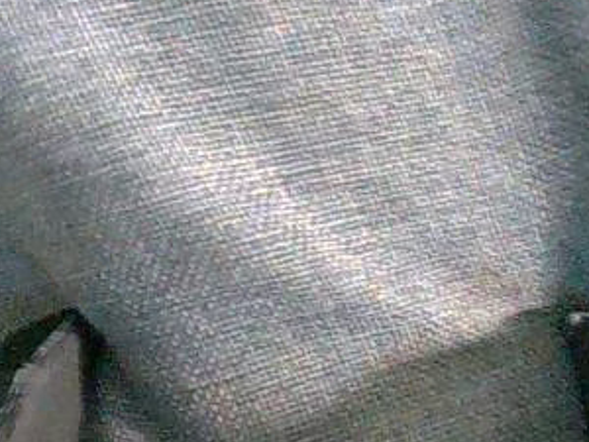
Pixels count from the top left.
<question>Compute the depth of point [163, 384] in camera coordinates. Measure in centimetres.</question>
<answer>Point [163, 384] has a depth from the camera of 9.1 centimetres.</answer>
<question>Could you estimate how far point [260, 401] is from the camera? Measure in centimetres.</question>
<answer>Seen from the camera, point [260, 401] lies at a depth of 9.1 centimetres.</answer>
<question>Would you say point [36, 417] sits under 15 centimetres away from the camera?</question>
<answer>yes</answer>
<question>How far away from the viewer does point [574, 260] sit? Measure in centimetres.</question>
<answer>Point [574, 260] lies at roughly 10.5 centimetres from the camera.</answer>
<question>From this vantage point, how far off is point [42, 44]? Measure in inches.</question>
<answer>The depth of point [42, 44] is 3.3 inches.</answer>
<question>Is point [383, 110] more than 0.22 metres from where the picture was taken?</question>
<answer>no</answer>
